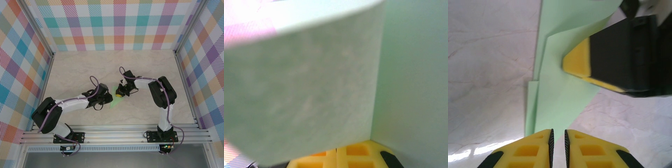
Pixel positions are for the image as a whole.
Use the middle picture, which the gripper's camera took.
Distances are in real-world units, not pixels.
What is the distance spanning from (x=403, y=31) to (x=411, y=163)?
59 millimetres

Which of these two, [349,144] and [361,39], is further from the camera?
[349,144]

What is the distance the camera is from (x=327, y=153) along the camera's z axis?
0.202 ft

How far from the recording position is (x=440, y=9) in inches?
1.23

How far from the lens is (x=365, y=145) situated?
6.8cm

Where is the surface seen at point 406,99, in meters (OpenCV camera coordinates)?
(0.026, 0.005, 0.048)

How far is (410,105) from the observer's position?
0.05 metres

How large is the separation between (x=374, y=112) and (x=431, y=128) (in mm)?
22

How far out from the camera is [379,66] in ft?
0.16

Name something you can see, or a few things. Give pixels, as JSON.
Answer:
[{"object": "paper", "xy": [311, 87]}]

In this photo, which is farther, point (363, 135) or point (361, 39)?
point (363, 135)

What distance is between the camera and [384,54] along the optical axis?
0.04 m

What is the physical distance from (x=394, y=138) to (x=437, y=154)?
0.02 metres

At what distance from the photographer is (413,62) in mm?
41

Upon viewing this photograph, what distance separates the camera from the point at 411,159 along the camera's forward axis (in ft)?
0.20

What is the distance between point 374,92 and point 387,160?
1.09 inches

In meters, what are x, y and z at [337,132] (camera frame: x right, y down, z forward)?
(0.002, 0.022, 0.061)
